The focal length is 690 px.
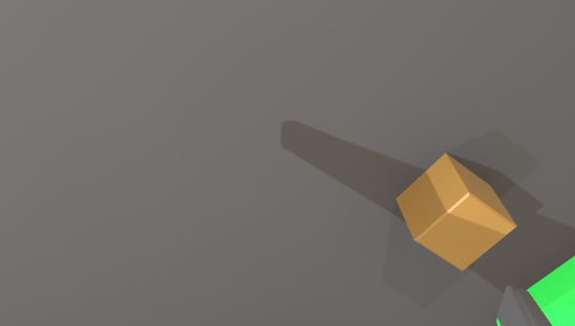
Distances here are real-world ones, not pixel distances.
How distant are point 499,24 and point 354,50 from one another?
0.052 metres

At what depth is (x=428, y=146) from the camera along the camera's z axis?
0.917ft

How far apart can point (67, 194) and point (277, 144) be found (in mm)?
86

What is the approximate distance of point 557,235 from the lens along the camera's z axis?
1.035 feet

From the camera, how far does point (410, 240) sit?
306 mm

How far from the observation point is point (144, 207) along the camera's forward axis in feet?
0.911

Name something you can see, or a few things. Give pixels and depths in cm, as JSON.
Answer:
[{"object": "block", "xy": [454, 212], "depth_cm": 26.3}]

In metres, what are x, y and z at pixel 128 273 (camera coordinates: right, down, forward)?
(-0.070, 0.048, 0.296)

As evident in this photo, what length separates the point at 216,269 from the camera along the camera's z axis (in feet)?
0.988

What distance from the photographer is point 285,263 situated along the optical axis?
0.999 ft

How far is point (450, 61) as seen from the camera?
0.259 metres

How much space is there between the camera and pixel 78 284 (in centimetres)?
29.6

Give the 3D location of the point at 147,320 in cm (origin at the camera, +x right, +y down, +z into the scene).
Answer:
(-6.4, 7.2, 31.3)
